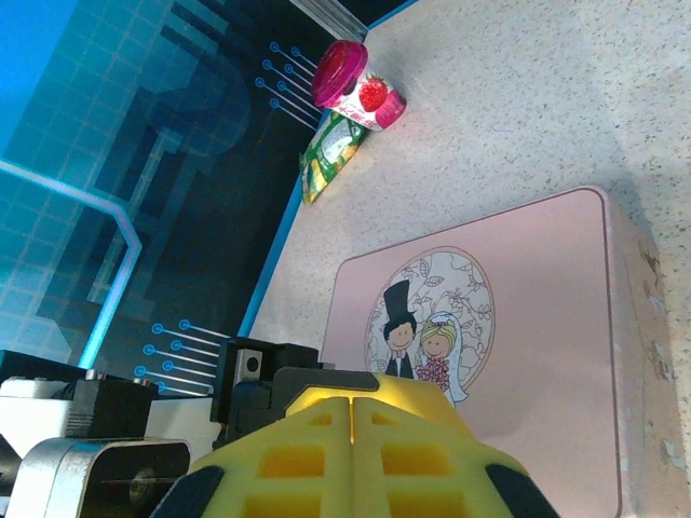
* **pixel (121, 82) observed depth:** 64.2 cm.
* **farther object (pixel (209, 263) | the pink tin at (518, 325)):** Pixel (209, 263).
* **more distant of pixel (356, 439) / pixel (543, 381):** Pixel (543, 381).
